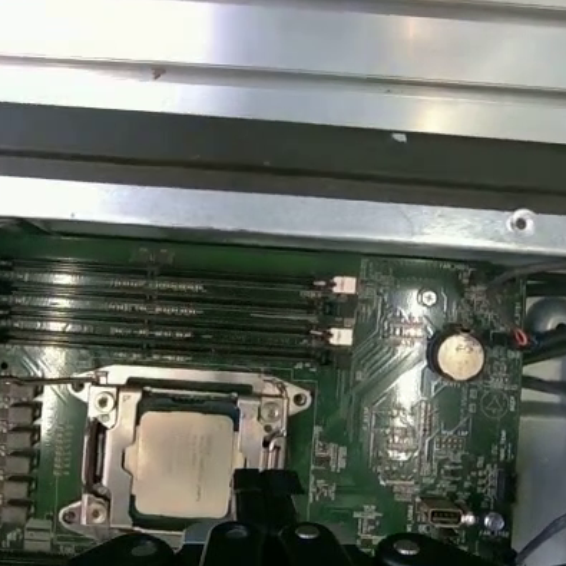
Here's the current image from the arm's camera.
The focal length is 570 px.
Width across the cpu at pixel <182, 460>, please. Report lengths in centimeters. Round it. 5 cm
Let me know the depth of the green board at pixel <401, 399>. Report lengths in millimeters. 247 mm
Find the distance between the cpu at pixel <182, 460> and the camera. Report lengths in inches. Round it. 9 in
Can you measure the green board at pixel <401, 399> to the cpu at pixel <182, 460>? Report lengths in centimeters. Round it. 10 cm
